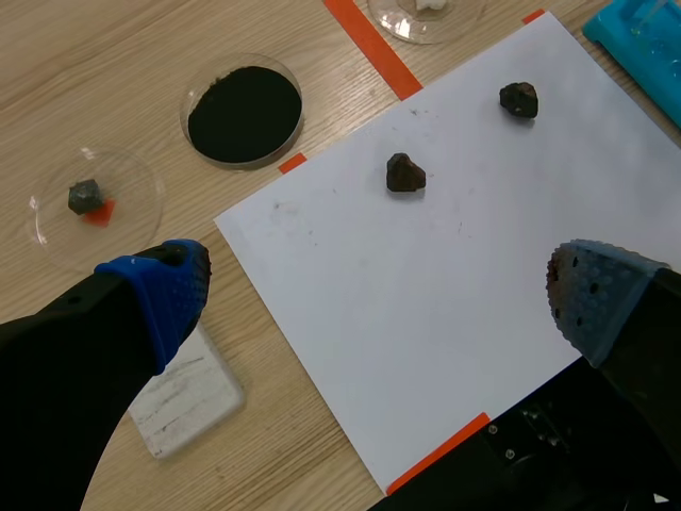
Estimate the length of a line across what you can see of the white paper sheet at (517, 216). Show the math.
True span ≈ 29.7 cm
Opposite edges: (298, 355), (657, 129)
Span in pixels = √((657 - 298)² + (355 - 129)²) = 424 px
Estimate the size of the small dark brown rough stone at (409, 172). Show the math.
True span ≈ 2.4 cm
Opposite edges: (387, 172), (425, 172)
Span in pixels = 425 - 387 = 38 px
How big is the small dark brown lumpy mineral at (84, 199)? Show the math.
True span ≈ 2.1 cm
Opposite edges: (79, 182), (89, 212)
Span in pixels = √((89 - 79)² + (212 - 182)²) = 32 px
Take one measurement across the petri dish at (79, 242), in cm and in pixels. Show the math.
True span ≈ 9.1 cm
Opposite edges: (50, 259), (144, 165)
Span in pixels = √((144 - 50)² + (259 - 165)²) = 133 px
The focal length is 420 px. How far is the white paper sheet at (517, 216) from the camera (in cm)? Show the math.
Depth = focal length · true span / span in pixels = 420 · 29.7 / 424 = 29.4 cm
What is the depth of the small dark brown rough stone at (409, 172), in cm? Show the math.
Depth = focal length · true span / span in pixels = 420 · 2.4 / 38 = 26.5 cm
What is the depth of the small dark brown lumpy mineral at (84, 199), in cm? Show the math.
Depth = focal length · true span / span in pixels = 420 · 2.1 / 32 = 27.6 cm
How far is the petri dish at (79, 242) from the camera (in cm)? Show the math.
Depth = focal length · true span / span in pixels = 420 · 9.1 / 133 = 28.7 cm
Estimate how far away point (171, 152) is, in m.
0.302
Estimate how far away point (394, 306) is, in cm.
27.1
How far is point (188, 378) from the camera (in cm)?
25.0
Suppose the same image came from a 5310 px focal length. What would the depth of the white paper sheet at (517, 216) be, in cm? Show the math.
Depth = focal length · true span / span in pixels = 5310 · 29.7 / 424 = 372.0 cm
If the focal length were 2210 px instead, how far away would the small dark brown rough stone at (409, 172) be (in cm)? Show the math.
Depth = focal length · true span / span in pixels = 2210 · 2.4 / 38 = 139.6 cm
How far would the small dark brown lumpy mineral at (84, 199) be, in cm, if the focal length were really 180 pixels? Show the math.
Depth = focal length · true span / span in pixels = 180 · 2.1 / 32 = 11.8 cm
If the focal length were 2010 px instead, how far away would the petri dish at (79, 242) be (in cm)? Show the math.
Depth = focal length · true span / span in pixels = 2010 · 9.1 / 133 = 137.5 cm
